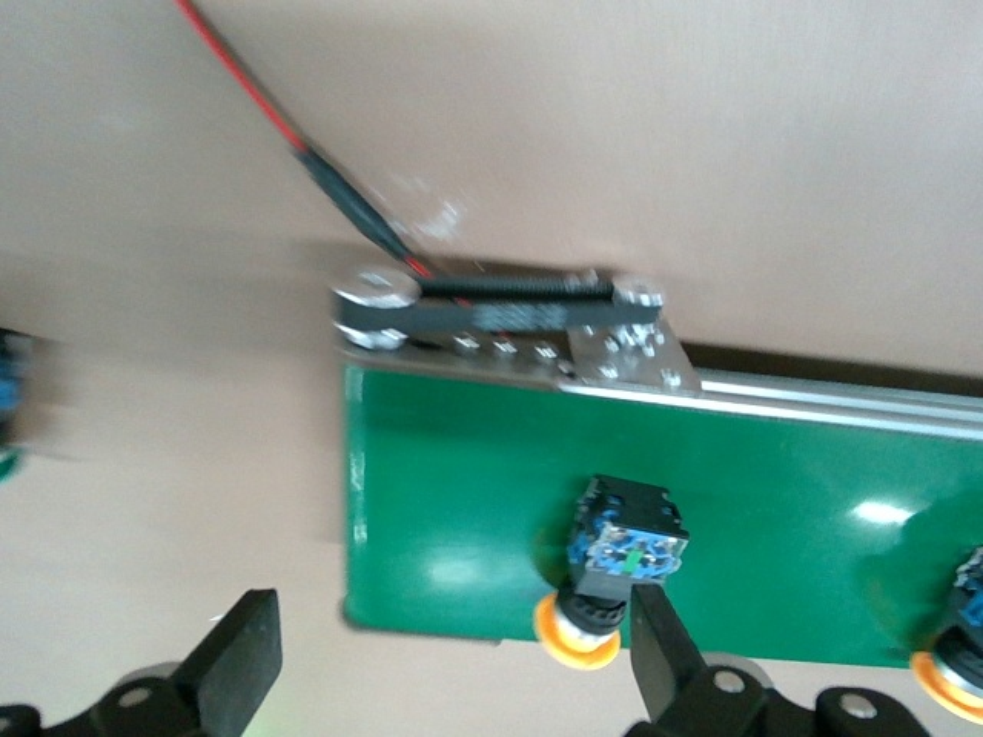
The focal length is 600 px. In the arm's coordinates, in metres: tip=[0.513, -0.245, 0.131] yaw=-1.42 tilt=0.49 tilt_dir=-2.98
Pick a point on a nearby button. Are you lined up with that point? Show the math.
Nearby button: pixel (618, 555)
Where the gripper would land: (467, 432)
Offset right in the picture ≈ 0.059 m
Offset up in the picture ≈ -0.046 m
Picture right, in the arm's axes = (cos(yaw), sin(yaw)) = (cos(-1.42), sin(-1.42)) = (0.150, -0.989)
Picture up, in the arm's axes = (-sin(yaw), cos(yaw)) = (0.989, 0.150)
Move = offset right × picture right + offset up × picture up = 0.059 × (0.150, -0.989) + (-0.046) × (0.989, 0.150) = (-0.037, -0.065) m
Goal = tip + move = (0.513, -0.245) + (-0.037, -0.065) = (0.476, -0.310) m
Length of the move = √((-0.037)² + (-0.065)²) = 0.075 m
Lined up (within 0.02 m)? 0.075 ≥ 0.02, so no
